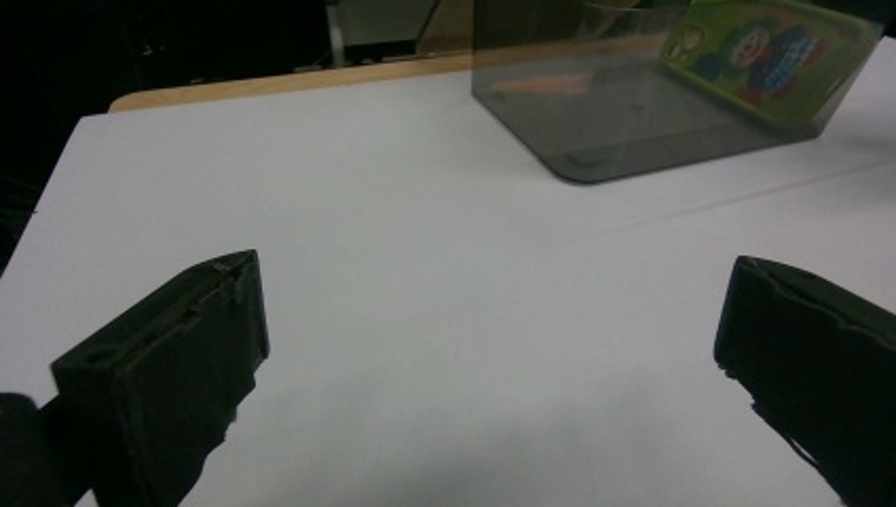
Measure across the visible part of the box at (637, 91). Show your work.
Real span: about 25.5 cm
Edge pixels: (474, 91), (846, 91)
Span in the image = 846 - 474 = 372 px
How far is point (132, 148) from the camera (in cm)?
30.5
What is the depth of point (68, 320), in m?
0.196
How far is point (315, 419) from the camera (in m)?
0.164
